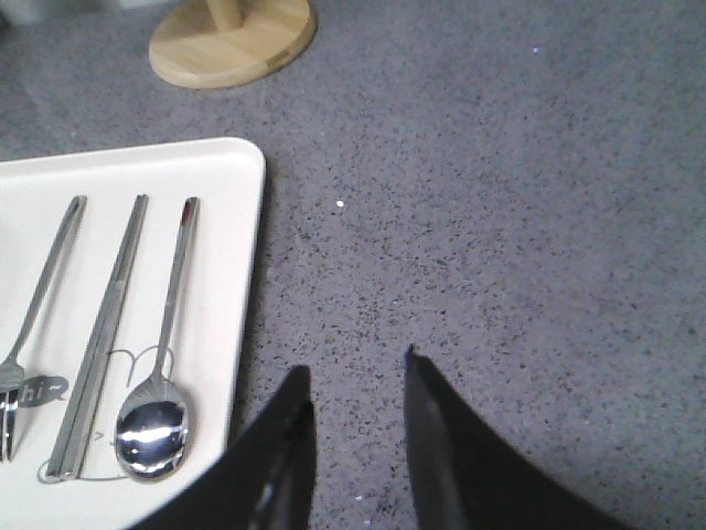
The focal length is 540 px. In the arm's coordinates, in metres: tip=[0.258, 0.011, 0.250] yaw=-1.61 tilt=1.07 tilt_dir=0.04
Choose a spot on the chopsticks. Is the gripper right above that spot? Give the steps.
Chopsticks: at (102, 330)
Spot straight below the gripper: below the picture
Error right in the picture: about -0.166 m
Error up in the picture: about 0.118 m
Picture right, in the arm's axes = (cos(yaw), sin(yaw)) = (cos(-1.61), sin(-1.61)) = (-0.039, -0.999)
Picture up, in the arm's axes = (-sin(yaw), cos(yaw)) = (0.999, -0.039)
Move = error right * picture right + error up * picture up = -0.166 * (-0.039, -0.999) + 0.118 * (0.999, -0.039) = (0.124, 0.161) m
Target = tip + move = (0.258, 0.011) + (0.124, 0.161) = (0.382, 0.172) m
Length of the move = sqrt(0.124^2 + 0.161^2) = 0.203 m
Lined up (within 0.02 m)? 0.203 >= 0.02, so no
